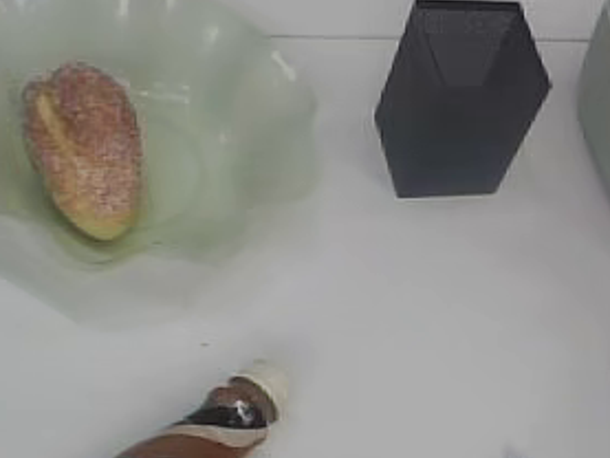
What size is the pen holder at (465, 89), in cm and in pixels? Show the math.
True size ≈ 12.5 cm
Edge pixels: (462, 1), (462, 194)
Size in pixels = 194 − 1 = 193 px
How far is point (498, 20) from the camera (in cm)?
68.2
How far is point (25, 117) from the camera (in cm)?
60.0
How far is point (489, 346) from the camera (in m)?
0.665
